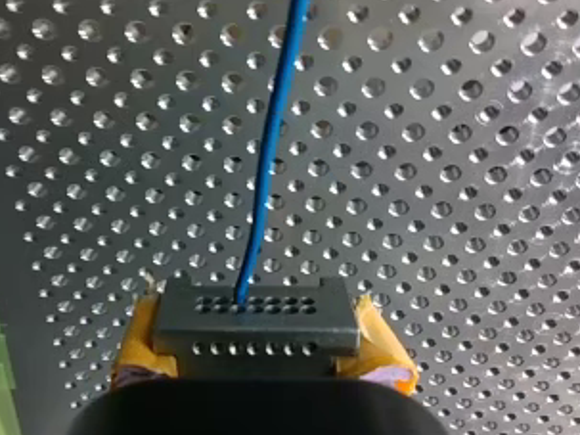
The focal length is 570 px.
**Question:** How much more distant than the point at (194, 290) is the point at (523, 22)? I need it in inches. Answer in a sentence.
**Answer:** The point at (523, 22) sits 4.3 in further back.

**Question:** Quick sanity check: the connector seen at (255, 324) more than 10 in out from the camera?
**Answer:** nope

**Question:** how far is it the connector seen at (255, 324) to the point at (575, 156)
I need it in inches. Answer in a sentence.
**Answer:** I get 8.2 in.

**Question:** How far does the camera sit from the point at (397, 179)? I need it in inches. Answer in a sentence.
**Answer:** That's 10.8 in.

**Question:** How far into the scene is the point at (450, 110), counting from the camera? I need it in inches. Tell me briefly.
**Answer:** Close to 10.1 in.

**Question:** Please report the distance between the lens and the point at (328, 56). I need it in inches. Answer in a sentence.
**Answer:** It's roughly 9.6 in from the lens.

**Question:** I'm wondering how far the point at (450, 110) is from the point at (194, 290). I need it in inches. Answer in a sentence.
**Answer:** It's about 6.7 in.

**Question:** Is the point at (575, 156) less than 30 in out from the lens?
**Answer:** yep

